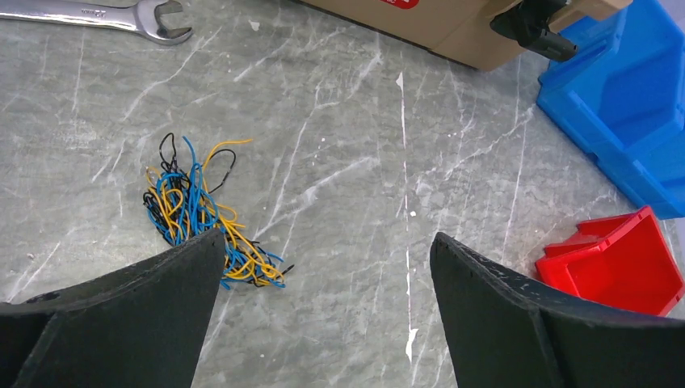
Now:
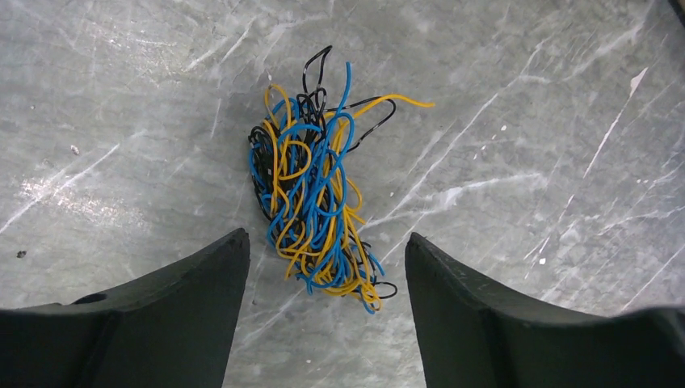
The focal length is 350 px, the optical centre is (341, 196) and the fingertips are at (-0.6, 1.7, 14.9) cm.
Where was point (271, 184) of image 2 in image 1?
[165, 222]
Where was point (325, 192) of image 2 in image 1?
[205, 214]
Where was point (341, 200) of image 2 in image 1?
[219, 217]
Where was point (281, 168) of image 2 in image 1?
[167, 209]
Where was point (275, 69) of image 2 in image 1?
[149, 162]
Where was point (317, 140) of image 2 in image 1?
[187, 187]
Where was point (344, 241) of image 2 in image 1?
[233, 242]
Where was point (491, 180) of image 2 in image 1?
[334, 174]
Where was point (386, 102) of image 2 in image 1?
[227, 152]
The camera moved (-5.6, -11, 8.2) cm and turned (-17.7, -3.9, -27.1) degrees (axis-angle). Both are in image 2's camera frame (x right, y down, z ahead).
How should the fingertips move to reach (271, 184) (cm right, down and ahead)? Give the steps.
In image 1: (165, 222)
Lens distortion: small
Without the rotation = (165, 222) rotated by (17.7, 3.9, 27.1) degrees = (217, 36)
Disparity in y = 36 - 184 = -148 px
Pixels from centre = 36 - 196 = -160 px
Depth = (focal length × move down - pixels from centre × move ahead) / disparity = (350 × (-11) - (-160) × 8.2) / (-148) = (-3850 - (-1312)) / (-148) = -2538 / (-148) = 17.1 cm
Right of the camera = (x - centre x) × depth / focal length = (271 - 341) × 17.1 / 350 = -3.4 cm
Down from the camera = (y - centre y) × depth / focal length = (184 - 196) × 17.1 / 350 = -0.6 cm
Offset = (right, down, depth) - fingertips = (-3.4, -0.6, 17.1) - (-0.6, 1.7, 14.9) = (-2.8, -2.3, 2.2) cm
Would closing now pinch that exact spot? no
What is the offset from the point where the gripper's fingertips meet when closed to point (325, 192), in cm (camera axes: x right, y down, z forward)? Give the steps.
In image 1: (205, 214)
Lens distortion: small
Without the rotation = (205, 214) rotated by (17.7, 3.9, 27.1) degrees = (257, 47)
Disparity in y = 47 - 192 = -145 px
Pixels from centre = 47 - 196 = -149 px
Depth = (focal length × move down - pixels from centre × move ahead) / disparity = (350 × (-11) - (-149) × 8.2) / (-145) = (-3850 - (-1221.8)) / (-145) = -2628.2 / (-145) = 18.1 cm
Right of the camera = (x - centre x) × depth / focal length = (325 - 341) × 18.1 / 350 = -0.8 cm
Down from the camera = (y - centre y) × depth / focal length = (192 - 196) × 18.1 / 350 = -0.2 cm
Offset = (right, down, depth) - fingertips = (-0.8, -0.2, 18.1) - (-0.6, 1.7, 14.9) = (-0.2, -1.9, 3.2) cm
Would closing now pinch that exact spot? no
